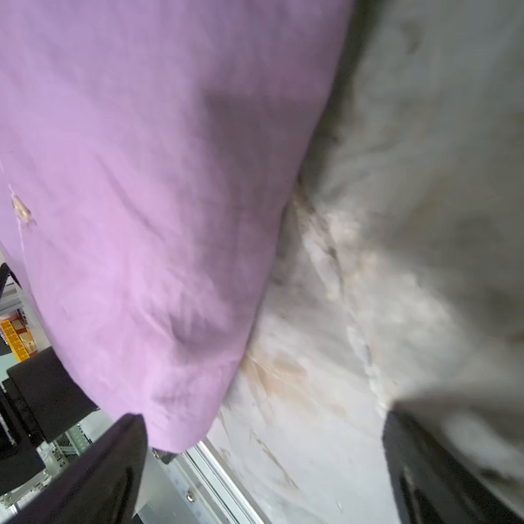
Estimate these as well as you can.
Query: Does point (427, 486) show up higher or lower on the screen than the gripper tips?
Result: lower
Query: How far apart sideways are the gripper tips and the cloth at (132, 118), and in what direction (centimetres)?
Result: 2.9 cm left
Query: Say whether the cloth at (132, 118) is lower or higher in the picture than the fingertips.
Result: higher
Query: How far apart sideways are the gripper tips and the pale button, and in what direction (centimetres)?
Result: 12.9 cm left
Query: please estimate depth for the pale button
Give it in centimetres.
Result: 15.1 cm
